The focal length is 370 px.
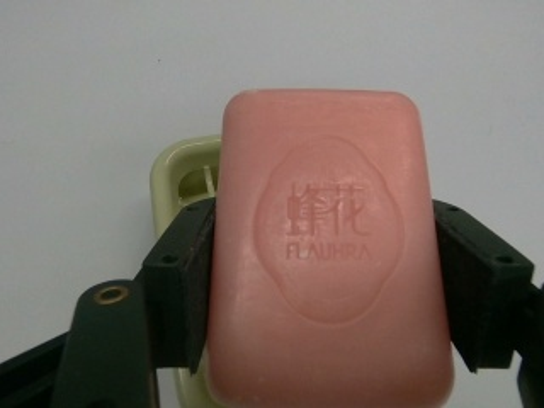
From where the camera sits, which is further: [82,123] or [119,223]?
[82,123]

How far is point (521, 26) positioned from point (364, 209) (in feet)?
0.959

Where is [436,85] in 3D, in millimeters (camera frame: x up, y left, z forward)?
(78, -109, 241)

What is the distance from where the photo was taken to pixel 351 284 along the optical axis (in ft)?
0.247

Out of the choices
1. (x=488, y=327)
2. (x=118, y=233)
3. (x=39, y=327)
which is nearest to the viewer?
(x=488, y=327)

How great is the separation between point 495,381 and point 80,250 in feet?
0.650

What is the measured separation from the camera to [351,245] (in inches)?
3.06

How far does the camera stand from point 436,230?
8.5 cm

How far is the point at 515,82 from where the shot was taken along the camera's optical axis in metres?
0.247

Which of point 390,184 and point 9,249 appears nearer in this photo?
point 390,184

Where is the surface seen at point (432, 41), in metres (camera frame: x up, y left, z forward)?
(0.116, -0.115, 0.261)

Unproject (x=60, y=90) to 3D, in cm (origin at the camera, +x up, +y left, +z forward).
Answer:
(6.7, 12.6, 22.1)

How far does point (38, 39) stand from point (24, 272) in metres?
0.158

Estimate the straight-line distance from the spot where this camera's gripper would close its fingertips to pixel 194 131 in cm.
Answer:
12.4

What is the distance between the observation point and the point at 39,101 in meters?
0.217

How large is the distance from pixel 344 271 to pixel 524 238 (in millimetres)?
167

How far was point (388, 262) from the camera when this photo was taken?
7.7 centimetres

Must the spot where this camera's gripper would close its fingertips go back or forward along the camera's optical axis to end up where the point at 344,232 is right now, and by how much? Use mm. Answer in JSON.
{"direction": "back", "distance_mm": 35}

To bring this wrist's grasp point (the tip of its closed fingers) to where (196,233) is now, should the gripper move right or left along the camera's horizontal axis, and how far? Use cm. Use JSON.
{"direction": "left", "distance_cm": 2.8}

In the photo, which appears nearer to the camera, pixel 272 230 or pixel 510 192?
pixel 272 230

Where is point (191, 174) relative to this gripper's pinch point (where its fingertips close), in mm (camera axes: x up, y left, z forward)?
(22, 50, 62)

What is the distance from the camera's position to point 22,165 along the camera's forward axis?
0.196 m

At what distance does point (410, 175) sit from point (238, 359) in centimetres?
5.4

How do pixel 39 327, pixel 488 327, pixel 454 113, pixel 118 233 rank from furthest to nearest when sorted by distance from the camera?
pixel 454 113
pixel 118 233
pixel 39 327
pixel 488 327

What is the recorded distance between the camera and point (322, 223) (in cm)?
7.9

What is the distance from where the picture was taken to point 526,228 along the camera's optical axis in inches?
7.69
